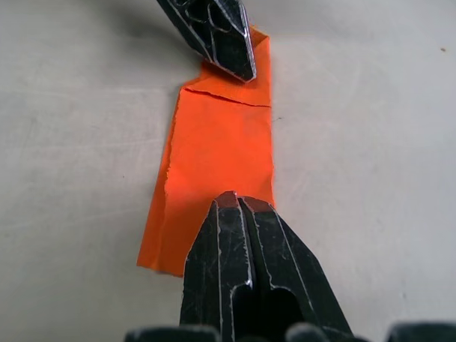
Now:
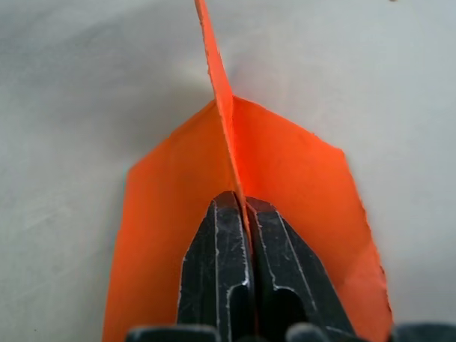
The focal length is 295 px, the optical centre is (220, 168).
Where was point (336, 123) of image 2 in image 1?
[394, 110]
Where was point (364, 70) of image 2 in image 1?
[419, 82]
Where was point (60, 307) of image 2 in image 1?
[134, 165]
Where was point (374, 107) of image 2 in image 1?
[422, 110]
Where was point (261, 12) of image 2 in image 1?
[348, 5]
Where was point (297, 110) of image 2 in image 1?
[367, 89]
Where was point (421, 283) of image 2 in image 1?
[442, 234]
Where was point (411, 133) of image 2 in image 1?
[445, 137]
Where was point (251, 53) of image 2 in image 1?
[337, 32]
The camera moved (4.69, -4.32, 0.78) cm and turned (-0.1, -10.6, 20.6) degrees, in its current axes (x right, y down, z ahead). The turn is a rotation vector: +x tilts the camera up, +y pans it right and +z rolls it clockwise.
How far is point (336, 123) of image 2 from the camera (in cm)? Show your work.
Same point in image 1: (394, 110)
Lens distortion: small
Corrected for the turn = (394, 110) rotated by (0.1, 10.6, -20.6) degrees = (438, 26)
Shift in x = 438 − 336 = 102 px
Pixels from centre = 438 − 220 = 218 px
Depth = (focal length × move right − pixels from centre × move ahead) ÷ shift = (295 × 4.69 − 218 × 0.78) ÷ 102 = (1383.55 − 170.04) ÷ 102 = 1213.51 ÷ 102 = 11.9 cm
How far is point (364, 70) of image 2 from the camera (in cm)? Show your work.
Same point in image 1: (419, 82)
Lens distortion: small
Corrected for the turn = (419, 82) rotated by (0.1, 10.6, -20.6) degrees = (456, -16)
Shift in x = 456 − 364 = 92 px
Pixels from centre = 456 − 220 = 236 px
Depth = (focal length × move right − pixels from centre × move ahead) ÷ shift = (295 × 4.69 − 236 × 0.78) ÷ 92 = (1383.55 − 184.08) ÷ 92 = 1199.47 ÷ 92 = 13.0 cm
